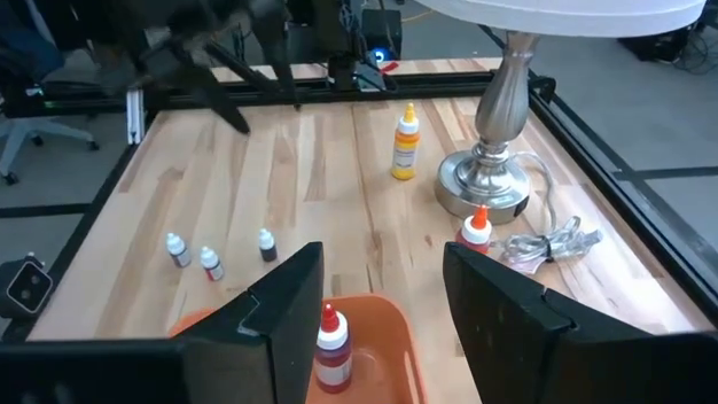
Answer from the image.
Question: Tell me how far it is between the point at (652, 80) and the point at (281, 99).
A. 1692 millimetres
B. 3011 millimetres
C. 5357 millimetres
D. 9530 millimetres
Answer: B.

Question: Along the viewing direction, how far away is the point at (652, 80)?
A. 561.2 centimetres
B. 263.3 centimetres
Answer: B.

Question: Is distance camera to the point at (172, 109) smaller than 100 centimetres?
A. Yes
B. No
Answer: A.

